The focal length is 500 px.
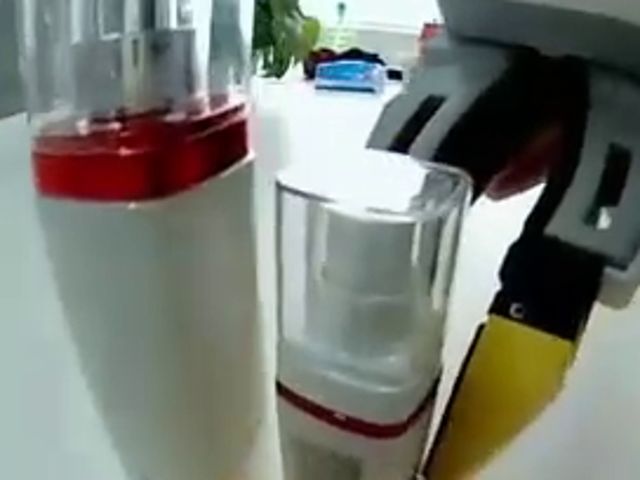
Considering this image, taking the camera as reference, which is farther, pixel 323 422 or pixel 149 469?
pixel 149 469

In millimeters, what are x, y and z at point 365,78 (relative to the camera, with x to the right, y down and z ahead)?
(93, -363, 1067)

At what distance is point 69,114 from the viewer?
0.080 meters

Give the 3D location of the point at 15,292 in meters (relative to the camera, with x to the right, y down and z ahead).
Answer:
(-0.199, 0.024, 0.278)

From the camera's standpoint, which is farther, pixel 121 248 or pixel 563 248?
pixel 563 248

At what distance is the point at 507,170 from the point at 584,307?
0.224ft

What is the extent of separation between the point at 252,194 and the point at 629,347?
0.239 metres

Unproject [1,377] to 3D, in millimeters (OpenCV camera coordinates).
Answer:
(-164, 59, 207)

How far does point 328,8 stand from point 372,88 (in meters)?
1.404

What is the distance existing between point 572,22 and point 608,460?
167 mm

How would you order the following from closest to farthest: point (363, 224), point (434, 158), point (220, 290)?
point (363, 224) < point (220, 290) < point (434, 158)

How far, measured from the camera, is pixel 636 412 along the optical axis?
18.8 centimetres

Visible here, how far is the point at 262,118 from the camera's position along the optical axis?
740 mm

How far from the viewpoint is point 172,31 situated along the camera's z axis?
0.267 feet

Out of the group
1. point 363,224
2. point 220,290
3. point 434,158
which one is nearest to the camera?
point 363,224

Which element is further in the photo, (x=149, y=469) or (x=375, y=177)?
(x=149, y=469)

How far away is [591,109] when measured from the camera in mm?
120

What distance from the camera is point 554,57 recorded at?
13.1 cm

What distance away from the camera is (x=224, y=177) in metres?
0.091

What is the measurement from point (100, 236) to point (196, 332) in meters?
0.027

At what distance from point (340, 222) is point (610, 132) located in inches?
3.48

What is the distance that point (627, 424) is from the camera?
7.16 inches

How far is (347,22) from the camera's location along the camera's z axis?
5.261ft
